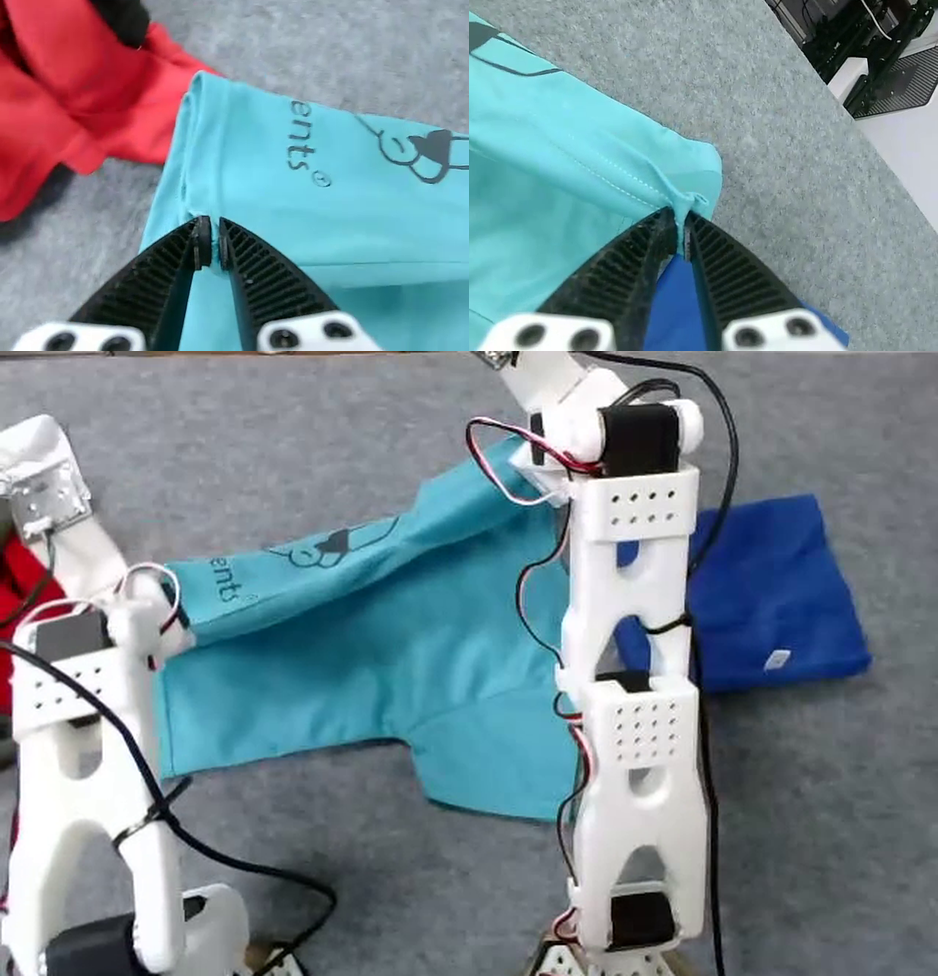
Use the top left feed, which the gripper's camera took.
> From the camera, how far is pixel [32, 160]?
Estimated at 19.1 cm.
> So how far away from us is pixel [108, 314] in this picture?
8.1 cm from the camera.
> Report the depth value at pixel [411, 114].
22.2 cm or so.
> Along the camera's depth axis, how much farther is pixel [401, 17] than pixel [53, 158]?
3.2 cm more distance.
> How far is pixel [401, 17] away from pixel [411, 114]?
Looks like 6.6 cm.
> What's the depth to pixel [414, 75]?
I'd say 22.4 cm.
